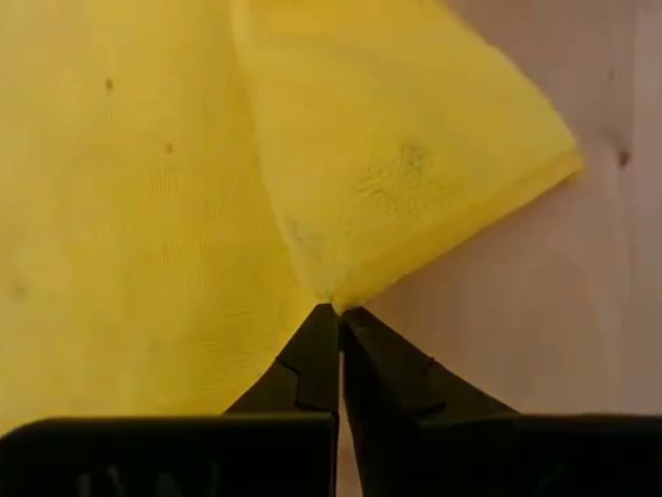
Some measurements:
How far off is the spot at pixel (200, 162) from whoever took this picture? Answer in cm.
about 14.1 centimeters
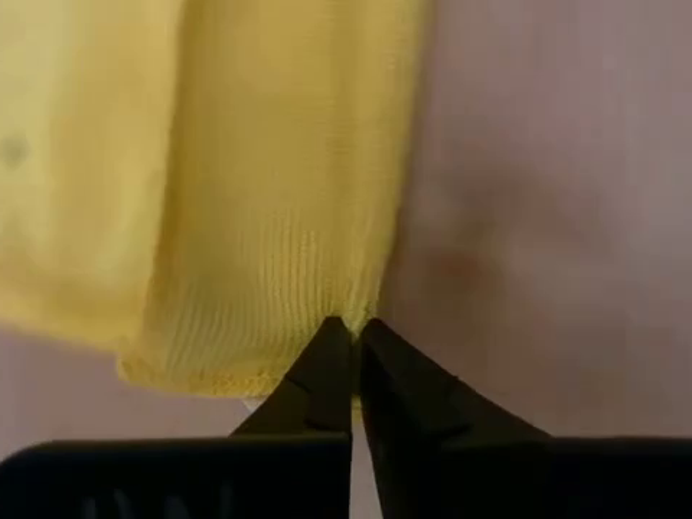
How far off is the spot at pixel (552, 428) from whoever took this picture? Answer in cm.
about 10.0 centimeters
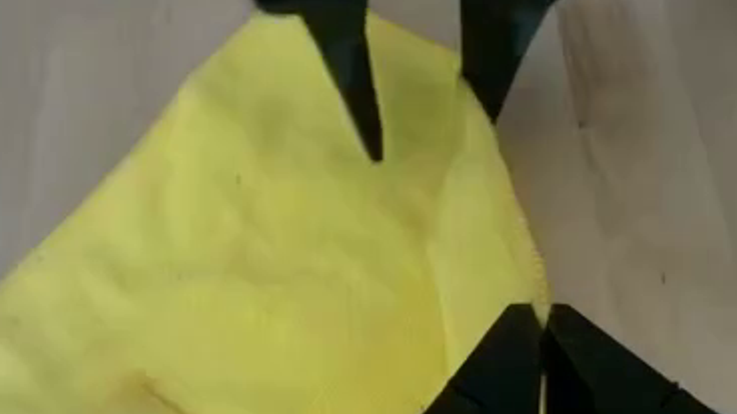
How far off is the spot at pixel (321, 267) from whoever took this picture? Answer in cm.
about 25.4 centimeters
